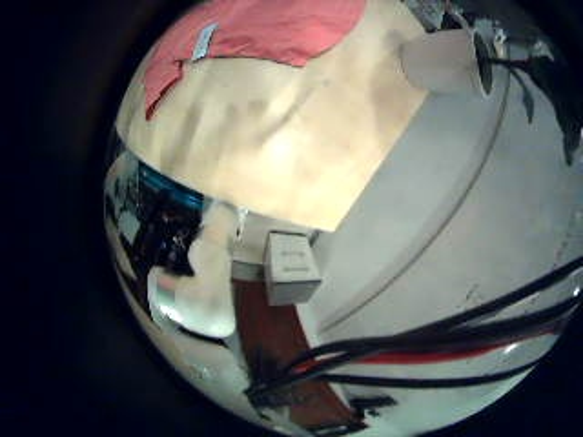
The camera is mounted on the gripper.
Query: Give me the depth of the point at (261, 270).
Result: Roughly 127.2 centimeters.
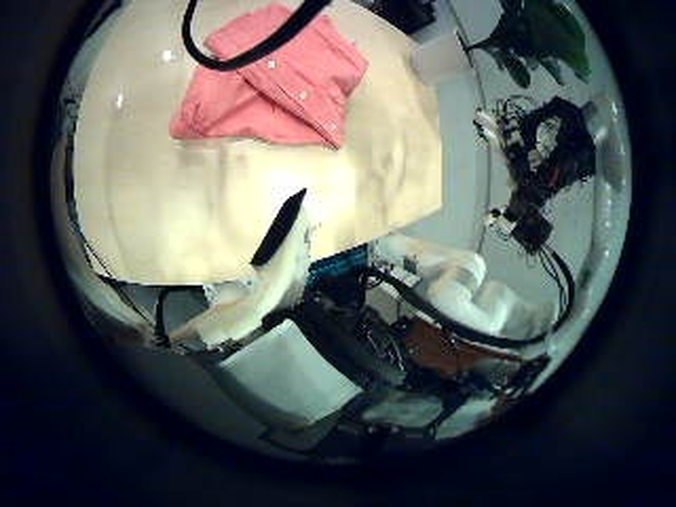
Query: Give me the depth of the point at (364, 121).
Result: Roughly 39.2 centimeters.
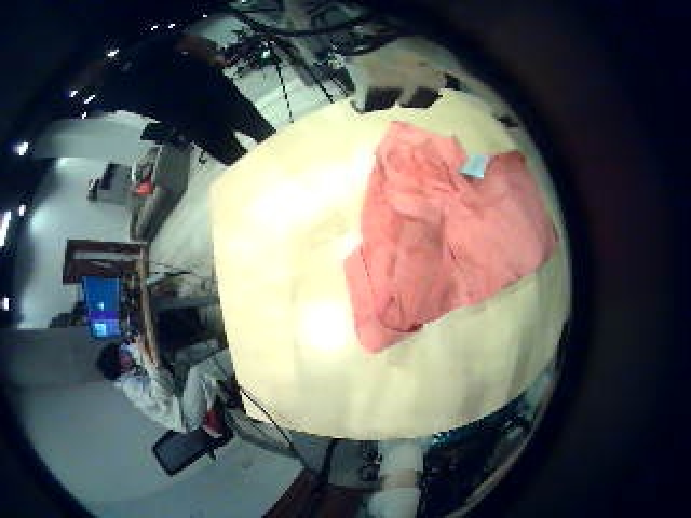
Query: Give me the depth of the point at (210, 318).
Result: Roughly 176.7 centimeters.
